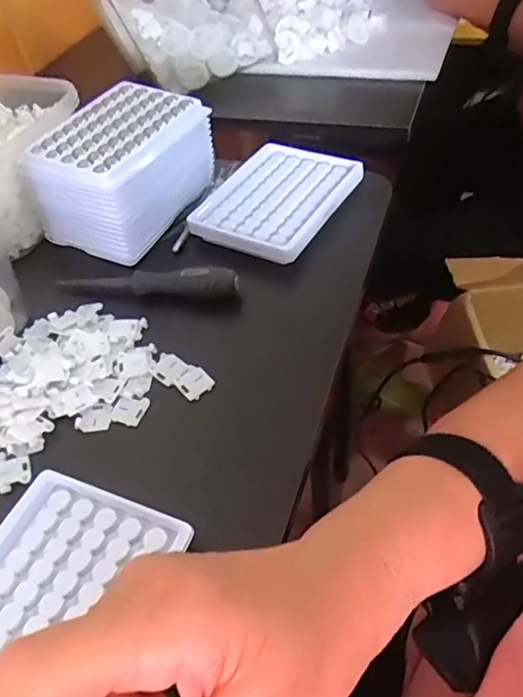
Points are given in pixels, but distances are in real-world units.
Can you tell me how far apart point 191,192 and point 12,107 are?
203mm

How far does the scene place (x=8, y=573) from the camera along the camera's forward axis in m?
0.28

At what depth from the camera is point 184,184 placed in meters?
0.46

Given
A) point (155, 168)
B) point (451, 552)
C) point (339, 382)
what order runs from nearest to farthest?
point (451, 552), point (155, 168), point (339, 382)

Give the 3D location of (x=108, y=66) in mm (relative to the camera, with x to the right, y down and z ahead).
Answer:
(-222, -411, 820)

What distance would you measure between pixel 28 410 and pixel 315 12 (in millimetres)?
577

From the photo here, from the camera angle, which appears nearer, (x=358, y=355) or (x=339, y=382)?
(x=339, y=382)

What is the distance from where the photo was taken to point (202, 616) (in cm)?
15.8

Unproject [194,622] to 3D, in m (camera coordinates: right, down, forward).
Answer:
(-0.019, 0.077, 0.157)

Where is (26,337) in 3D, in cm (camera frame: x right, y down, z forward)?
(-16.8, -0.8, 40.1)

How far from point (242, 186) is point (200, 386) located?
0.666ft

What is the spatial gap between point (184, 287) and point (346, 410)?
636 millimetres

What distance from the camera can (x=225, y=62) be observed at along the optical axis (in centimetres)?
61.2

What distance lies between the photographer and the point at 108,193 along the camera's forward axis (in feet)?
1.31

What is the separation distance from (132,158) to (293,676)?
1.156 feet

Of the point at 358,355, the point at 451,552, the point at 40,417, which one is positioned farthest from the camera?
the point at 358,355

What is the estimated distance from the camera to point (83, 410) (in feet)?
1.16

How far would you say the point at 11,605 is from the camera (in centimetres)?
27.0

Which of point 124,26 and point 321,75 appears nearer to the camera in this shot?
point 124,26

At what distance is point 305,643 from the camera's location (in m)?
0.17

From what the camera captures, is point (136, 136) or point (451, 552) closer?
point (451, 552)

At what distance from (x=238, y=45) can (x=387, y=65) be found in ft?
0.55

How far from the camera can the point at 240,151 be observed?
614 millimetres
